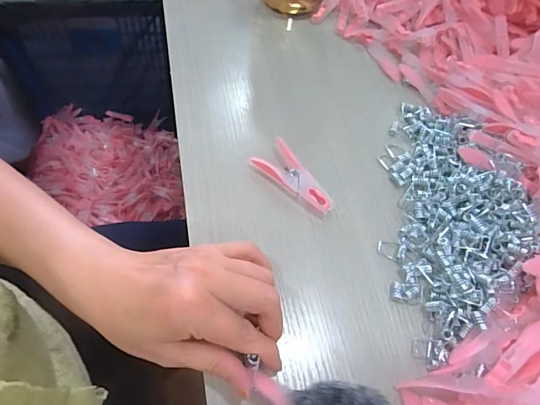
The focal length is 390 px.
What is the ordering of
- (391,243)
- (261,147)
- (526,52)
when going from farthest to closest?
(526,52), (261,147), (391,243)

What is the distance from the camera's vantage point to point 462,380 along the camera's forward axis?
253 mm

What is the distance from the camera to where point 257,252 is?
28.1 cm

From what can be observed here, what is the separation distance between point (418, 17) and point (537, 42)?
0.127 meters

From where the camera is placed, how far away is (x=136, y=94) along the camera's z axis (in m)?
1.167

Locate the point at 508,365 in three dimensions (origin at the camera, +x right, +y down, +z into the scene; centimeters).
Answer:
(16.0, 11.0, 26.3)

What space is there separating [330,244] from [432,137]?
155 millimetres

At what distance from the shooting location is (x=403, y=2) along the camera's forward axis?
0.452 meters

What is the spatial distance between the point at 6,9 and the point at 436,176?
3.375ft

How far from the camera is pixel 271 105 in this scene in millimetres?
405

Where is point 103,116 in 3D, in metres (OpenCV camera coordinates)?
(-0.496, -0.257, 1.169)

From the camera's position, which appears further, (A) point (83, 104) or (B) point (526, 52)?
(A) point (83, 104)

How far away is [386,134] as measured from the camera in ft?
1.259

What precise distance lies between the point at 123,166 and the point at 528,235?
926mm

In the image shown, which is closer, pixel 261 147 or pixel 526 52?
pixel 261 147

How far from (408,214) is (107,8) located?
3.094ft

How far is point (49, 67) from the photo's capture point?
1053mm

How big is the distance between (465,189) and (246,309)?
0.223m

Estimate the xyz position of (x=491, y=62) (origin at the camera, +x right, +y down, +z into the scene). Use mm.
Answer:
(230, -145, 407)

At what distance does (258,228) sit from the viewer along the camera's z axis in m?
0.321

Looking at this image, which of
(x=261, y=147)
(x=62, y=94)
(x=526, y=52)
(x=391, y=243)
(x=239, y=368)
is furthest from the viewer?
(x=62, y=94)

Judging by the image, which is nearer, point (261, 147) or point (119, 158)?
point (261, 147)

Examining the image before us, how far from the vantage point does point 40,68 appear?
104.7cm
